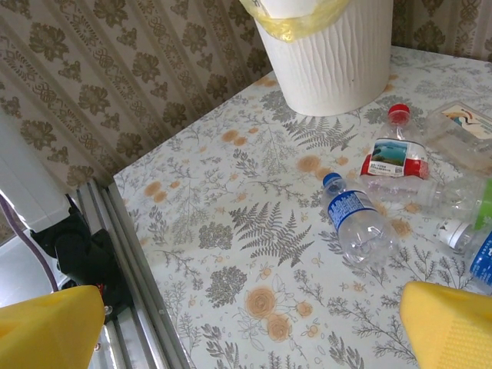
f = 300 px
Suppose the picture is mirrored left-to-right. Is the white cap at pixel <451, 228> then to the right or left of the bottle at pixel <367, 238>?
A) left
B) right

A

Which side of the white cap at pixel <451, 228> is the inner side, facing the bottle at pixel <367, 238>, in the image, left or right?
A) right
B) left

B

